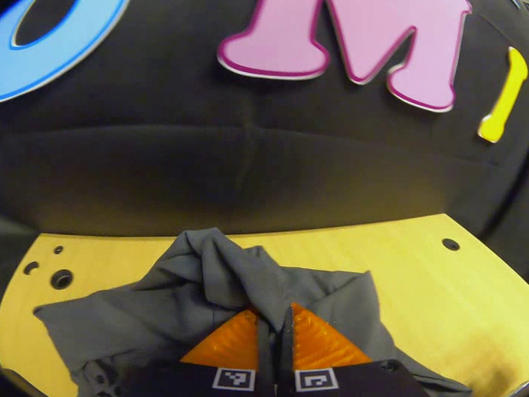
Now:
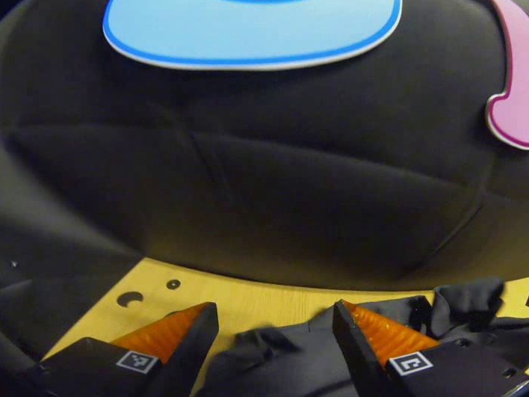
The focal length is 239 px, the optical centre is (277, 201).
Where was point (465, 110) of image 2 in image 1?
[200, 59]
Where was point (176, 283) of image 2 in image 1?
[60, 249]
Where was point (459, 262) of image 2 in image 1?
[275, 200]
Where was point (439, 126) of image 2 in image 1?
[167, 81]
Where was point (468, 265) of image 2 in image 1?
[293, 204]
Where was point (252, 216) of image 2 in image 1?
[72, 184]
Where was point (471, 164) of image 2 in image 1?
[221, 104]
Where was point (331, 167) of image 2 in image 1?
[96, 138]
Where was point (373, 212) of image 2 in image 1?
[143, 165]
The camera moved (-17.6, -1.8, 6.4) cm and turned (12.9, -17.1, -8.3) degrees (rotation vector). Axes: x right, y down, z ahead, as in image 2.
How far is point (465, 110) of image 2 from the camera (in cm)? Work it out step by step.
In image 1: (200, 59)
Lens distortion: too large to triangulate
Depth ≈ 15.8 cm
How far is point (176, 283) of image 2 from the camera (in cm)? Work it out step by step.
In image 1: (60, 249)
Lens distortion: too large to triangulate
Depth ≈ 33.7 cm
